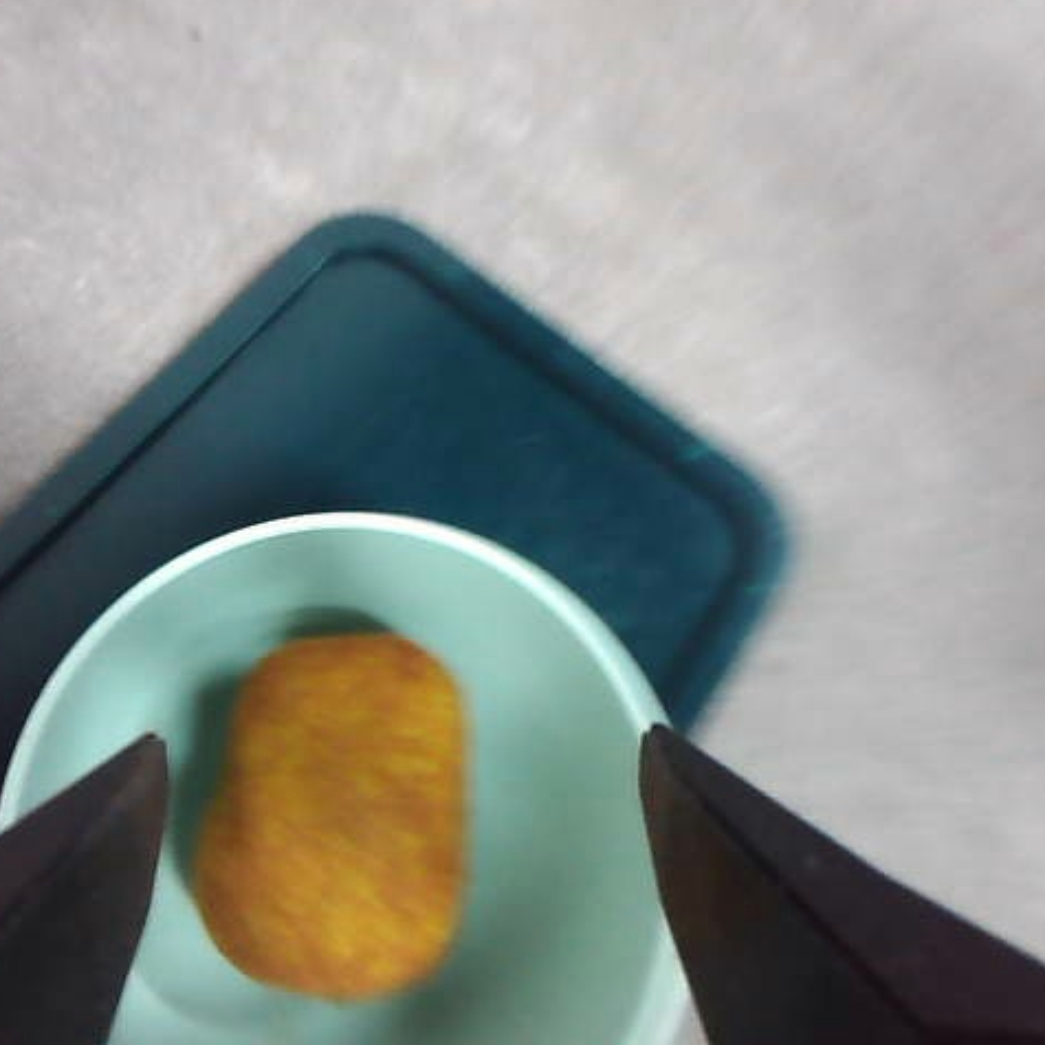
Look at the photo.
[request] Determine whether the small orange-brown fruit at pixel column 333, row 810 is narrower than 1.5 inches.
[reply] Nope.
